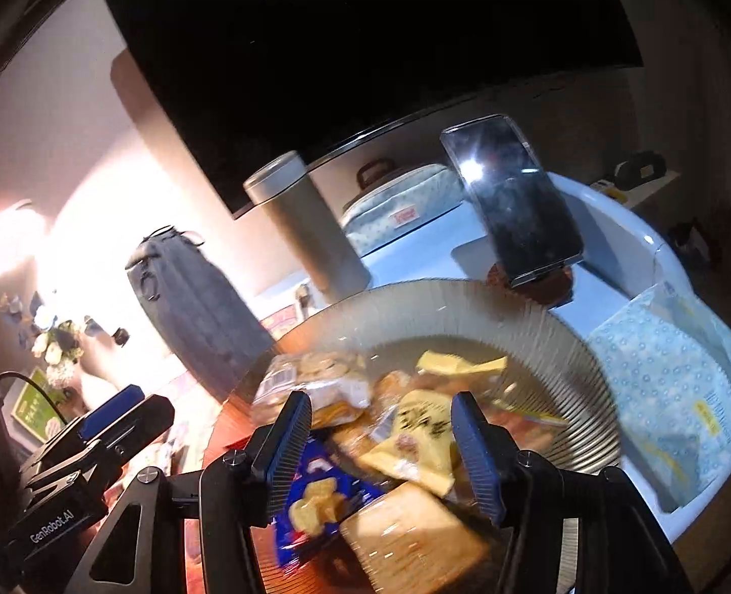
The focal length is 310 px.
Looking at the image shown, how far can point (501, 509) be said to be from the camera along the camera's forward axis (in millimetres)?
58

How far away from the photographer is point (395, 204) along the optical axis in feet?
1.458

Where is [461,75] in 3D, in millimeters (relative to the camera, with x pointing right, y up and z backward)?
(133, 323, -349)

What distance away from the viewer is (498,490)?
0.204ft

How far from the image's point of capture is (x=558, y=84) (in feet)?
1.448

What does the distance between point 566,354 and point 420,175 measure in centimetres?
35.6

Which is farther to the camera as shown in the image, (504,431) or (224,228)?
(224,228)

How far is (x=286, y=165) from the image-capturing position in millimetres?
302

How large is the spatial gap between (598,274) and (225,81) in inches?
18.93

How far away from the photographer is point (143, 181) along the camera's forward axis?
0.410 meters

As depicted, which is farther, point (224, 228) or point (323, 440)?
point (224, 228)

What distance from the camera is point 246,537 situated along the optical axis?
0.048m

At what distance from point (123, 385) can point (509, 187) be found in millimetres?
874

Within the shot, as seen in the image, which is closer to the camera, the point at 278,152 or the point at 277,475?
the point at 277,475

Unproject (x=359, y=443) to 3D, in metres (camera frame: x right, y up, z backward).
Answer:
(-0.005, -0.100, -0.195)

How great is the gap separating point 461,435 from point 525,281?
0.165 m

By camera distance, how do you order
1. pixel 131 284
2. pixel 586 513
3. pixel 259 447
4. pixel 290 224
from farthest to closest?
pixel 290 224 > pixel 131 284 > pixel 259 447 > pixel 586 513

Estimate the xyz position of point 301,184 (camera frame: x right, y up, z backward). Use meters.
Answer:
(-0.070, 0.123, -0.316)

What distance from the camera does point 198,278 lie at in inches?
8.94

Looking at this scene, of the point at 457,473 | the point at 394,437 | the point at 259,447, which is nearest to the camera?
the point at 259,447

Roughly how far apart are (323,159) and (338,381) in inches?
11.94

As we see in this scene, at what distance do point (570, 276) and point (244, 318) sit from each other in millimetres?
309

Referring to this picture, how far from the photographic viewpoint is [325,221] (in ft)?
1.139
